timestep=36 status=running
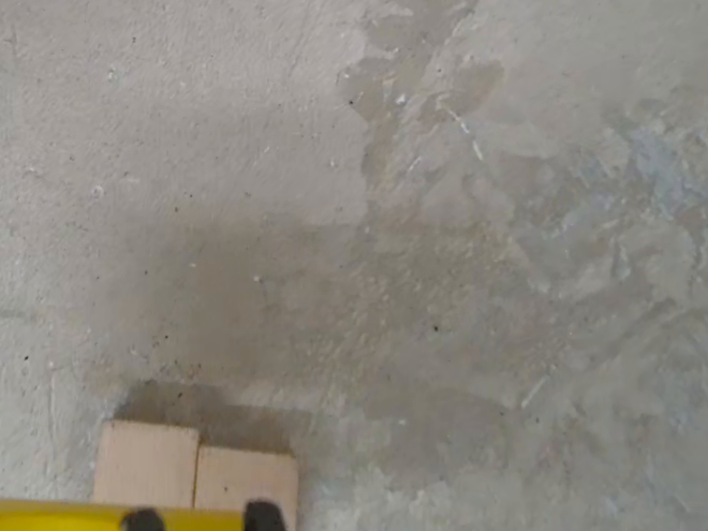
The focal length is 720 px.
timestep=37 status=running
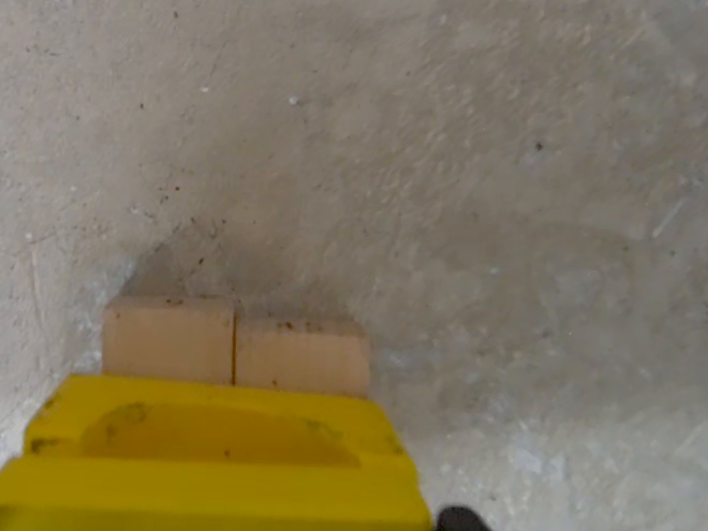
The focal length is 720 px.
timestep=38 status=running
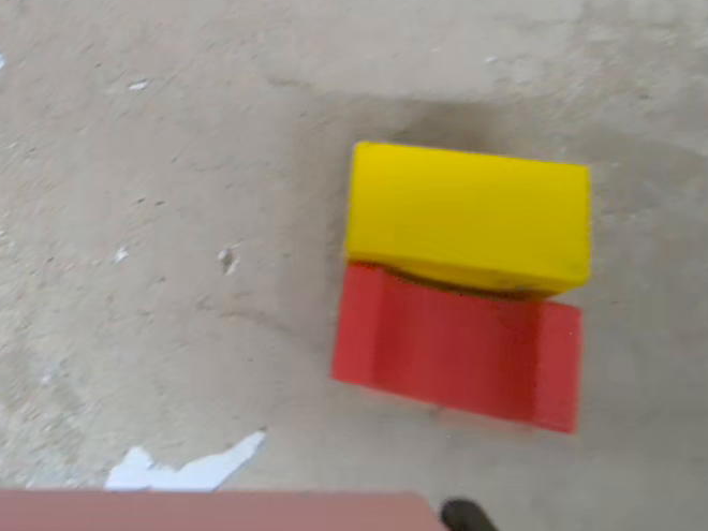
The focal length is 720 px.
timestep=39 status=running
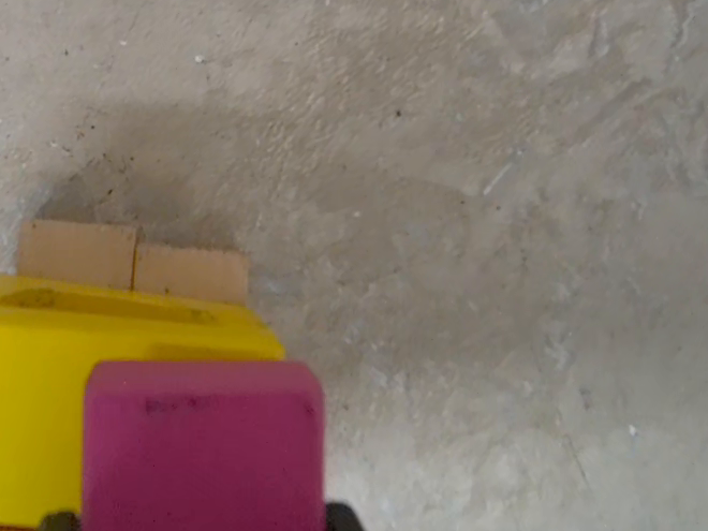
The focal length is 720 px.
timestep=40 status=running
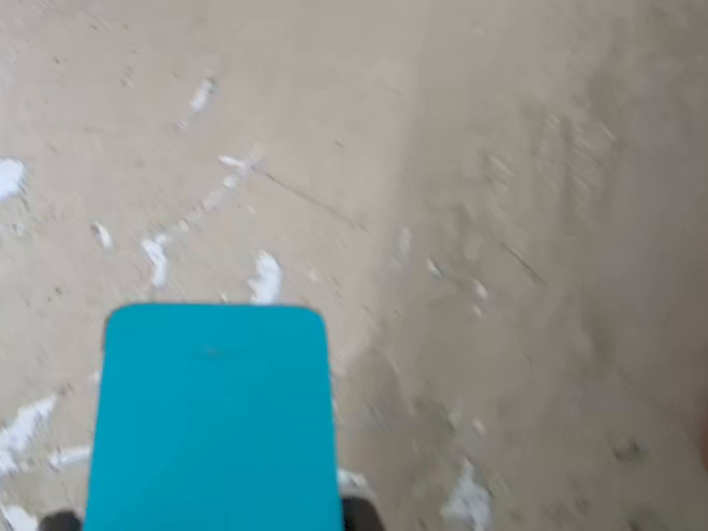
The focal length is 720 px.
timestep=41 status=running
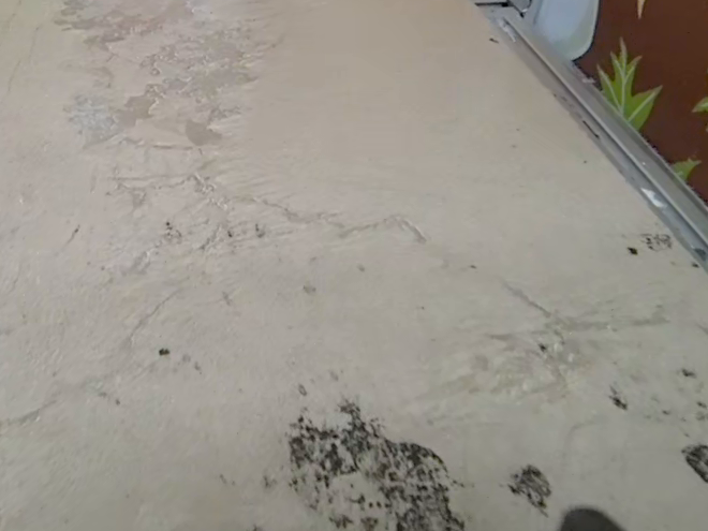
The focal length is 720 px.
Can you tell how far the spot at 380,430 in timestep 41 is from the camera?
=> Approximately 24.3 centimetres
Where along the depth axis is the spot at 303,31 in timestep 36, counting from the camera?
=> Approximately 22.1 centimetres
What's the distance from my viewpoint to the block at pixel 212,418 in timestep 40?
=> Approximately 8.9 centimetres
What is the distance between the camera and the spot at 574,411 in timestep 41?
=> Approximately 26.4 centimetres
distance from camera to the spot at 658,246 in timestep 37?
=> Approximately 16.3 centimetres
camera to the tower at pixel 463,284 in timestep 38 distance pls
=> Approximately 21.3 centimetres
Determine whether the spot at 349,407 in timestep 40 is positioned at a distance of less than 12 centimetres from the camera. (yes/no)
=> No
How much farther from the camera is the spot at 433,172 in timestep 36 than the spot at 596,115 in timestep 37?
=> 6.3 centimetres
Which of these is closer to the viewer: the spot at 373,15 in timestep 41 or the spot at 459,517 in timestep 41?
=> The spot at 459,517 in timestep 41
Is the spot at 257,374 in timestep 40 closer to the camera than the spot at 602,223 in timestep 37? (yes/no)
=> Yes
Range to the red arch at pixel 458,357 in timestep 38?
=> Approximately 21.7 centimetres
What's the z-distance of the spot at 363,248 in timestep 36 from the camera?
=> Approximately 21.4 centimetres
